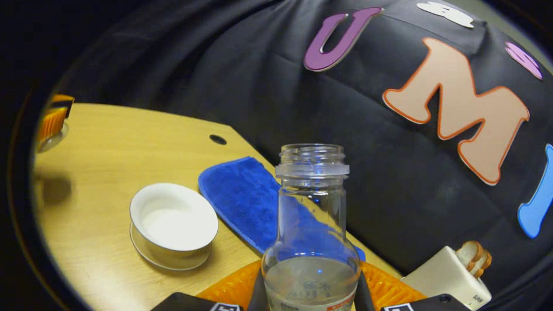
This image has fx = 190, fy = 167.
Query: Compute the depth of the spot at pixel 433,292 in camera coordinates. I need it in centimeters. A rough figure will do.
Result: 13 cm
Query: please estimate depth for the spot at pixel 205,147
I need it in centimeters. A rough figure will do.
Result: 50 cm
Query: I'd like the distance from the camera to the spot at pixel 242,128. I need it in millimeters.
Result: 663 mm
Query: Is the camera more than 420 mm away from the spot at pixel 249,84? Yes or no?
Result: Yes
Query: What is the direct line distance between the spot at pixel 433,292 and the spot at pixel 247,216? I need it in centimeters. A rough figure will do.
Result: 34 cm
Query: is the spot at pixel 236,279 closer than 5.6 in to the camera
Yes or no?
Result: Yes
